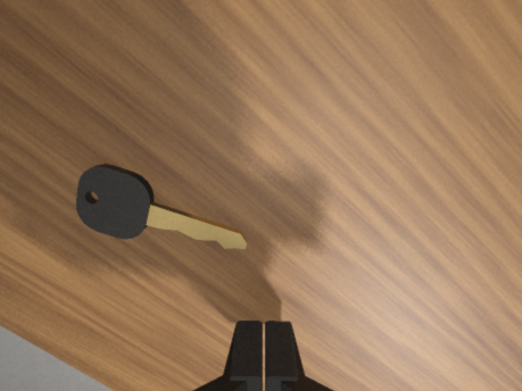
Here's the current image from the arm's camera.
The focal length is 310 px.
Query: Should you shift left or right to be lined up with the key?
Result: left
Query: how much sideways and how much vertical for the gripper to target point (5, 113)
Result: 75 mm to the left; 73 mm up
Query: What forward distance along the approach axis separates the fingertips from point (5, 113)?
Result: 7 mm
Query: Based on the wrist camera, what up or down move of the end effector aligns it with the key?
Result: 45 mm up
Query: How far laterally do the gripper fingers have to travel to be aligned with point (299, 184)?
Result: 11 mm to the right
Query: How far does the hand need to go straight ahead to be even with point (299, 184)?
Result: 6 mm
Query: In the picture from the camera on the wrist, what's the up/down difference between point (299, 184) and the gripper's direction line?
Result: 53 mm up
